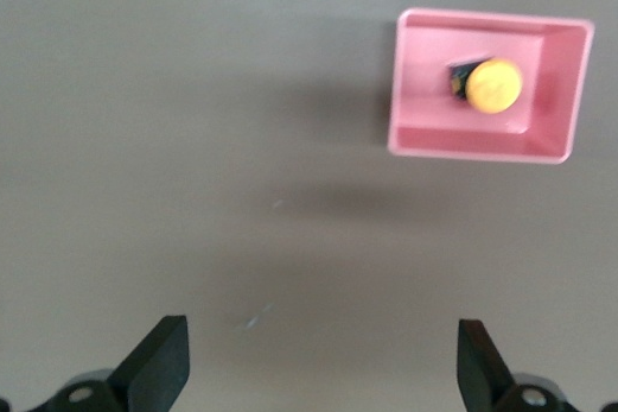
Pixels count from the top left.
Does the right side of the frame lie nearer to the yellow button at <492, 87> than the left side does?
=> Yes.
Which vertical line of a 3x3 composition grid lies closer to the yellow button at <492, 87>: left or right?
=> Right.
